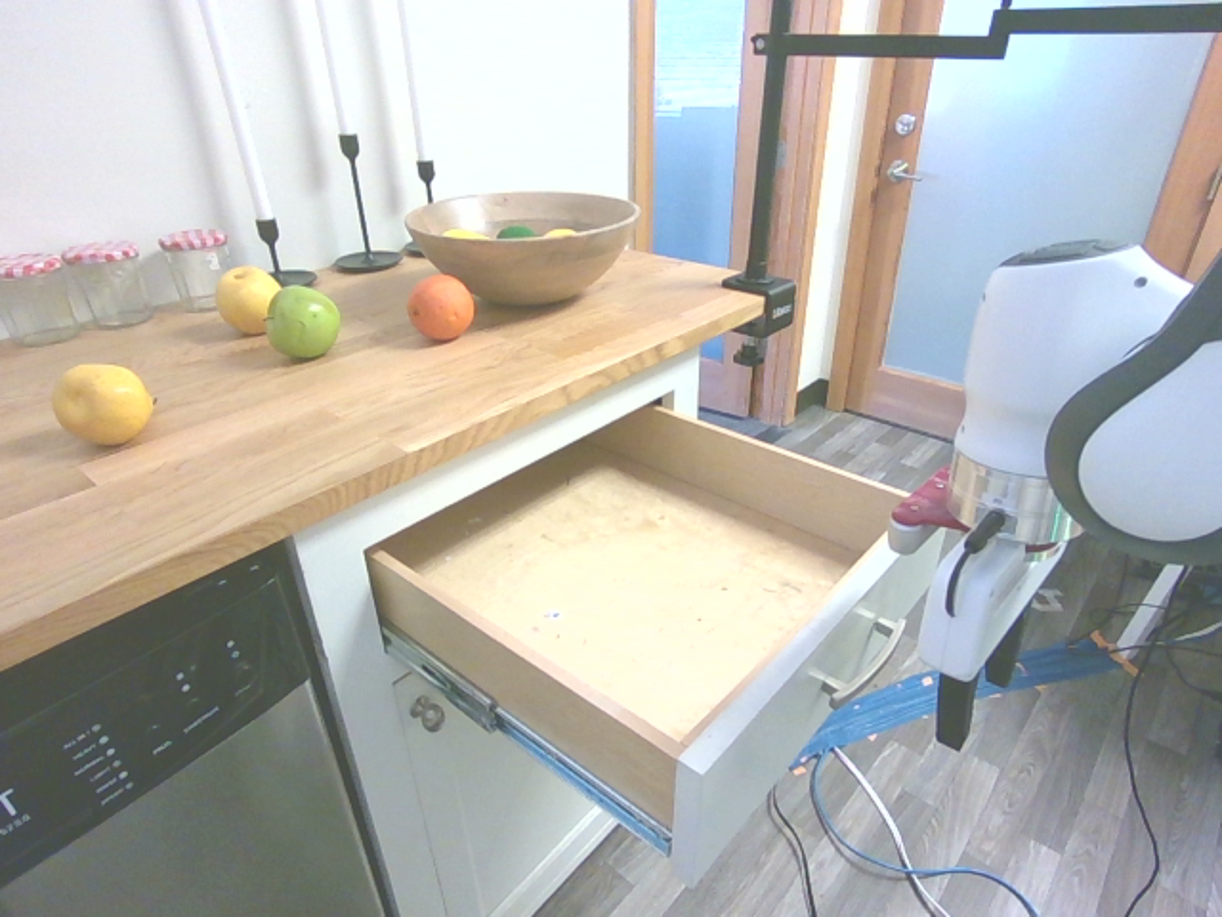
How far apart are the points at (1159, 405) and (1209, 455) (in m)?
0.03
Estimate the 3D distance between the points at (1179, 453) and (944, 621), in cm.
17.6
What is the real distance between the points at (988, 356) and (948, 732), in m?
0.27
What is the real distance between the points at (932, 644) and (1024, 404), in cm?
15.6
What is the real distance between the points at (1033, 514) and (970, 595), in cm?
6.6
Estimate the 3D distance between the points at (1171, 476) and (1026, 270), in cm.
15.4
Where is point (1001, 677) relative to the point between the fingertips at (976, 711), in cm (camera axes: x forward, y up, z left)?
2.0, 2.0, -2.9
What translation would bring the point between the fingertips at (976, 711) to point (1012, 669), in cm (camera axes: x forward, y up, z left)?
1.1, 2.9, -3.4
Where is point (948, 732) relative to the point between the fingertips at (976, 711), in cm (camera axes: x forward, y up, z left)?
-3.5, -0.3, 3.7
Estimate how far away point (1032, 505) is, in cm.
45.6
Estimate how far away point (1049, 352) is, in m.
0.42
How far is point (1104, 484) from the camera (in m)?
0.34
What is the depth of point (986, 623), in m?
0.45
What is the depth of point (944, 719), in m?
0.53
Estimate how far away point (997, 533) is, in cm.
46.5
